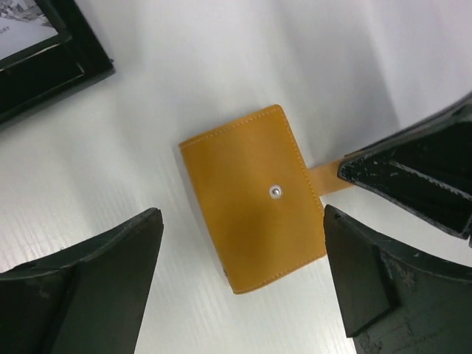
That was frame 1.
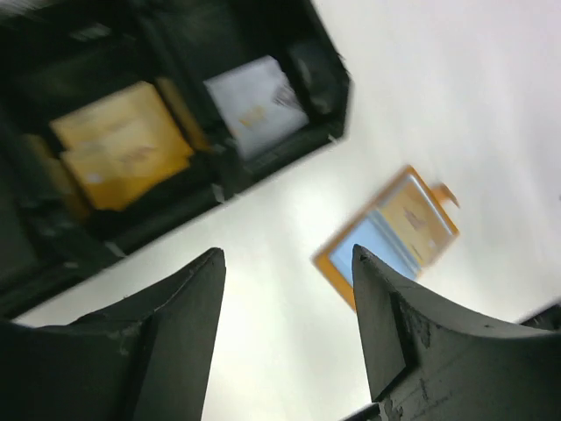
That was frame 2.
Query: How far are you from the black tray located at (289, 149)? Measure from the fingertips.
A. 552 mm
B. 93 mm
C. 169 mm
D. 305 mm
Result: C
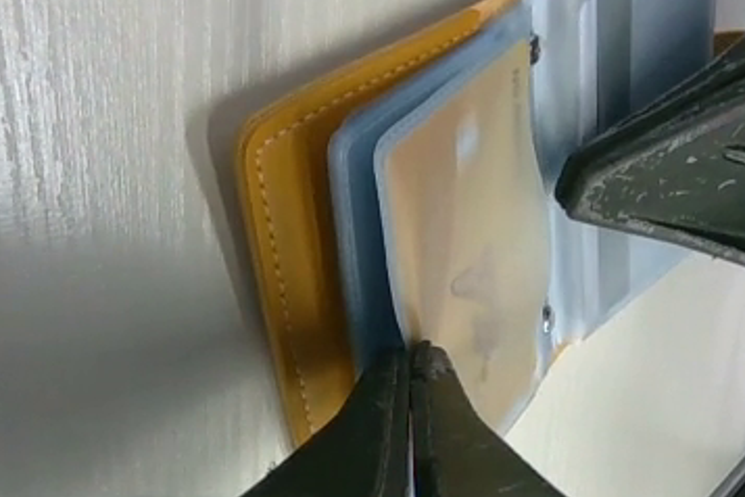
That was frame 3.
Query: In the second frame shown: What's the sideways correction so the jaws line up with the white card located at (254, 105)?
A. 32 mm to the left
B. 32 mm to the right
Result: A
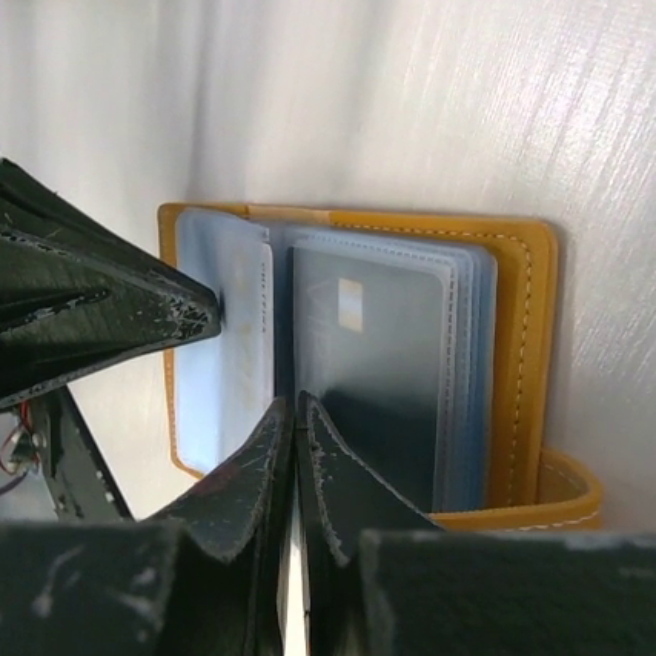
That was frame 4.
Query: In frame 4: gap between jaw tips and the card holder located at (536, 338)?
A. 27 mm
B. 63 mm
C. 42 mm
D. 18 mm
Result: B
